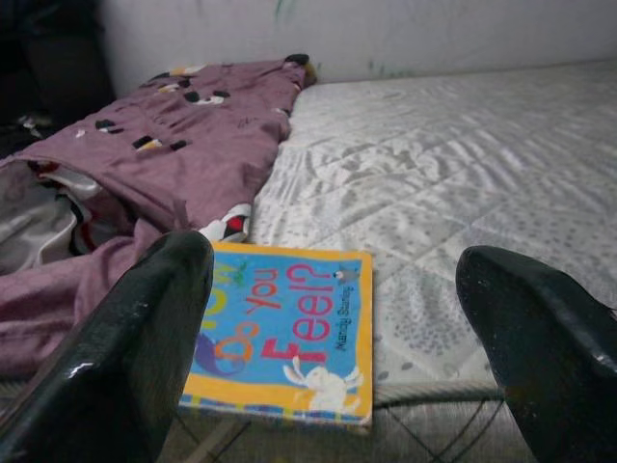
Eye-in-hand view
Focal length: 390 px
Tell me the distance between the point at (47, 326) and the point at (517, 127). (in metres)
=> Approximately 0.779 metres.
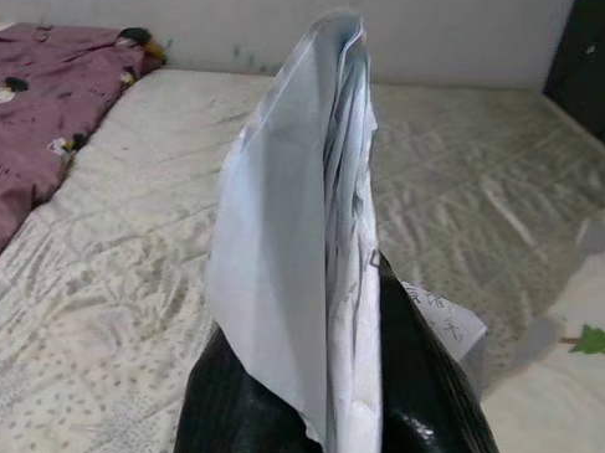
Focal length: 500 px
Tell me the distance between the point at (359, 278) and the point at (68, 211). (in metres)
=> Approximately 0.807 metres.
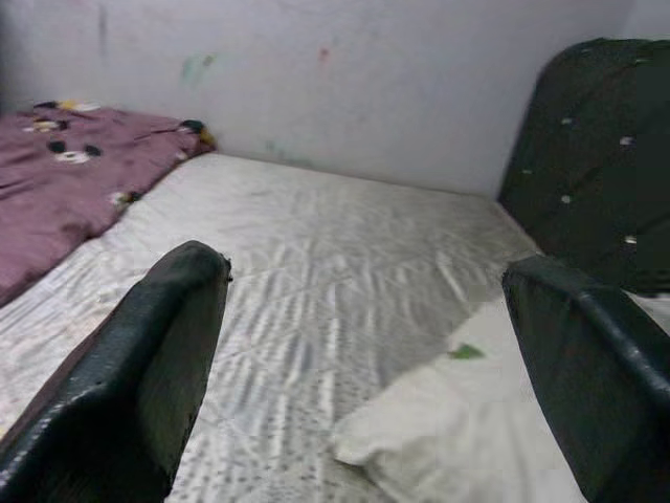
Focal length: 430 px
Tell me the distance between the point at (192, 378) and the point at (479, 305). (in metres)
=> Approximately 0.877 metres.
